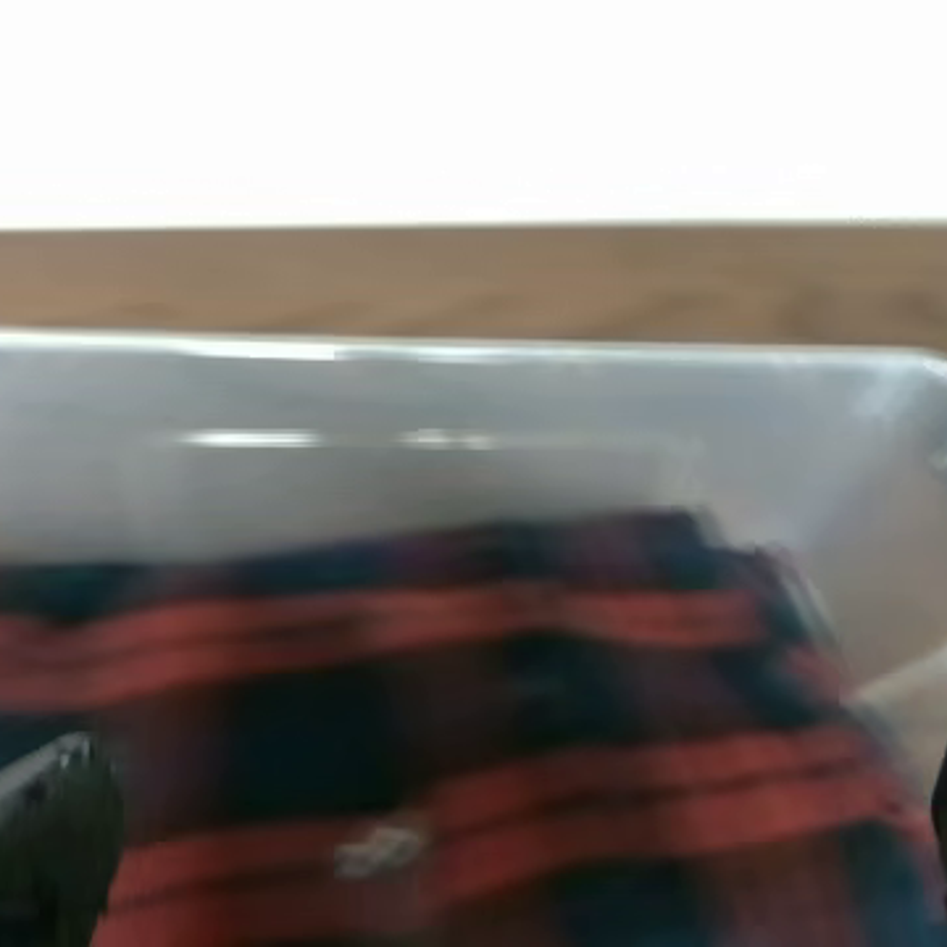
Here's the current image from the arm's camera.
- Within 4 centimeters, is the end effector aimed at the cloth seen at x=487, y=735?
Options: Yes | No
- No
- Give the along-axis distance from the fingertip plane to the cloth seen at x=487, y=735.
Options: 6.0 centimeters | 14.4 centimeters | 3.8 centimeters | 9.3 centimeters
- 9.3 centimeters
